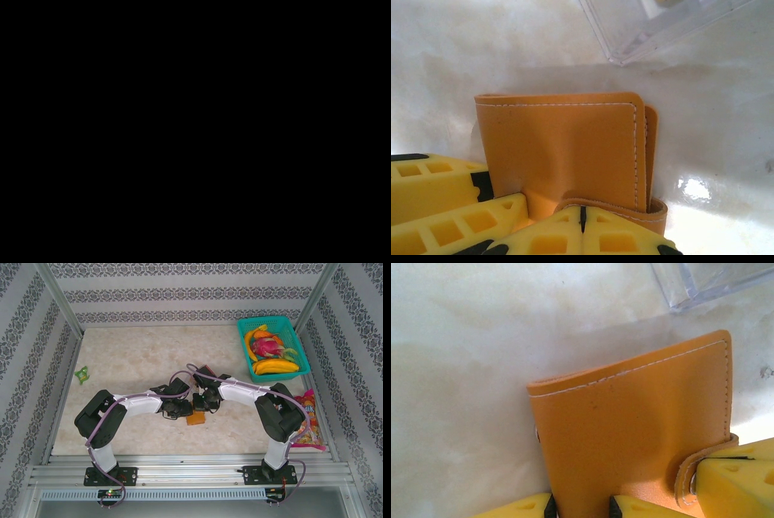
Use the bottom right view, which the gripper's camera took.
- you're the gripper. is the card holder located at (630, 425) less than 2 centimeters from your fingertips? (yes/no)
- No.
